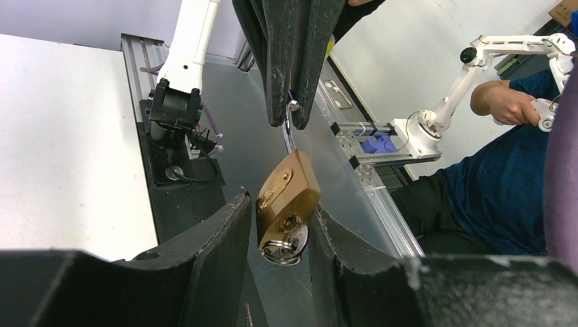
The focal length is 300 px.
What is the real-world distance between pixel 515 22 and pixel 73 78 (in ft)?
7.282

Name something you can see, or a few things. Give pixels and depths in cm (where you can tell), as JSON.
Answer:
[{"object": "brass padlock", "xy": [287, 194], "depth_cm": 12.1}, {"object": "ring", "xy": [285, 246]}]

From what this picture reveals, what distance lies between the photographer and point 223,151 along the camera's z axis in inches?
24.39

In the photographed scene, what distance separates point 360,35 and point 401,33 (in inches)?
16.17

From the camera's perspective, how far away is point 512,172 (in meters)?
0.814

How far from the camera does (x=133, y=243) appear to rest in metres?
0.438

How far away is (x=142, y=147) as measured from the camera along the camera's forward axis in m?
0.531

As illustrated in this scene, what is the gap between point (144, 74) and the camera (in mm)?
638

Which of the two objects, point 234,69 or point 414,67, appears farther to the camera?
point 414,67

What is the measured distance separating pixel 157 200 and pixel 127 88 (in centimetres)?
26.4

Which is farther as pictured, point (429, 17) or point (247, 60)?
point (429, 17)

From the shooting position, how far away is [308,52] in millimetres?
122

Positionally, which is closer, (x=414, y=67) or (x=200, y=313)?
(x=200, y=313)

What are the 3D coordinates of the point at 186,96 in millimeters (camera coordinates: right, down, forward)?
(-156, -109, 453)

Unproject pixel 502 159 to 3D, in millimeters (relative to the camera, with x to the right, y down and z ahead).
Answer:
(622, -24, 846)

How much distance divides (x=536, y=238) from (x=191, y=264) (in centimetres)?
102.1

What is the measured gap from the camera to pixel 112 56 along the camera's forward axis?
24.70 inches

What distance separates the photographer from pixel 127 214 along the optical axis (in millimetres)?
457
